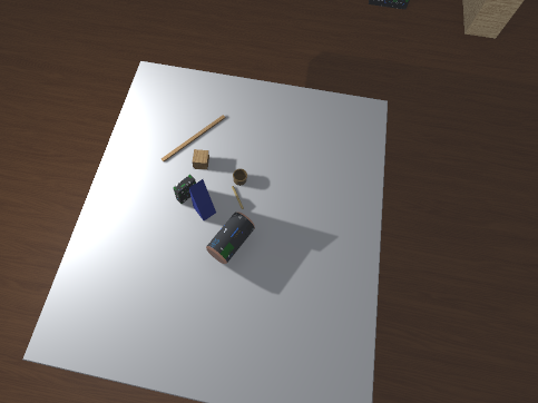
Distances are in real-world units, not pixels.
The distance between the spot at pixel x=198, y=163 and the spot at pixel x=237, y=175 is 11.4 centimeters.
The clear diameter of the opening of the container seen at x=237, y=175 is 3.4 centimeters.
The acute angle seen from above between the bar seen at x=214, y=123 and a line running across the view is 43 deg.
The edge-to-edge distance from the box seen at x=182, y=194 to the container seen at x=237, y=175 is 10.2 centimeters.
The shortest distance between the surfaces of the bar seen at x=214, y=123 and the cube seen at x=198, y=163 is 4.4 centimeters.
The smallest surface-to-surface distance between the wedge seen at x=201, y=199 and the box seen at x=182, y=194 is 2.8 centimeters.
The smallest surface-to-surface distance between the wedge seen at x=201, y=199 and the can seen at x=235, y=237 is 5.3 centimeters.
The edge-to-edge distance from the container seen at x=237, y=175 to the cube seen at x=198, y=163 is 7.6 centimeters.
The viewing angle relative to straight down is 24 deg.
